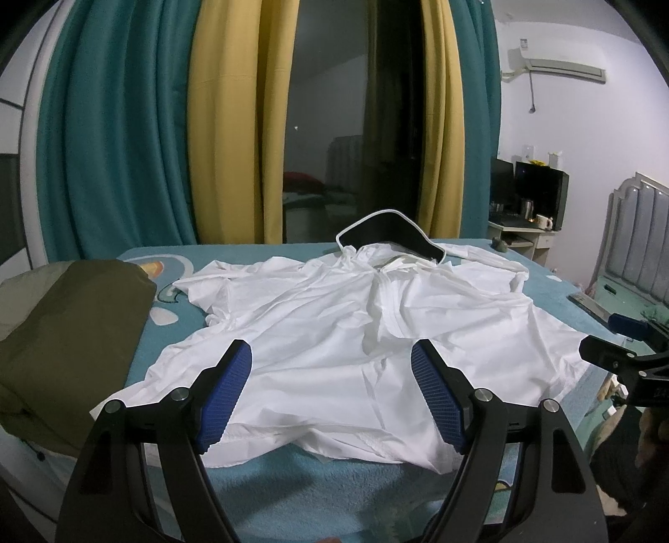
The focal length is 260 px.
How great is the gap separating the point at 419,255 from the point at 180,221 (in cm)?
61.0

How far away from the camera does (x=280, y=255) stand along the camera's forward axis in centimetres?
56.2

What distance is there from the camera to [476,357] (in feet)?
0.860

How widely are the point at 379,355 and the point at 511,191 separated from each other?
1.753 metres

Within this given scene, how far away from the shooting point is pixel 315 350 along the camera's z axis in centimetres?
28.0

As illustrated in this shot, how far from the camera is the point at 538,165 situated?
1.242 meters

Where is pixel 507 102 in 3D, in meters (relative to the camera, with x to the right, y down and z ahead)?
(1.463, -1.423, 1.417)

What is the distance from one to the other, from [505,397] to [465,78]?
133.3 cm

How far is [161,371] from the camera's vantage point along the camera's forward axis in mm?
212

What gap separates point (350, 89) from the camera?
100.8 cm

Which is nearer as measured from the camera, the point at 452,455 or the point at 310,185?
the point at 452,455

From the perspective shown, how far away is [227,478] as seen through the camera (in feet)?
0.454

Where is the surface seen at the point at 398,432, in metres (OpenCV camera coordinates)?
(0.055, 0.132, 0.180)

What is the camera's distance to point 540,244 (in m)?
1.264

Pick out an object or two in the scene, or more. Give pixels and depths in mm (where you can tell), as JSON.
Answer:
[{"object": "white jacket", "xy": [334, 326], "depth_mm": 327}, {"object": "bed", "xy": [259, 472], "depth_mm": 148}, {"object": "curtains", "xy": [125, 125]}]

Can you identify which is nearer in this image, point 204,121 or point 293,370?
point 293,370

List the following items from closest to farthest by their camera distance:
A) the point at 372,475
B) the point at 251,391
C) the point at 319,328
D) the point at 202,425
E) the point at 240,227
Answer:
the point at 202,425 → the point at 372,475 → the point at 251,391 → the point at 319,328 → the point at 240,227

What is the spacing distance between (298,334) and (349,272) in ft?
0.650
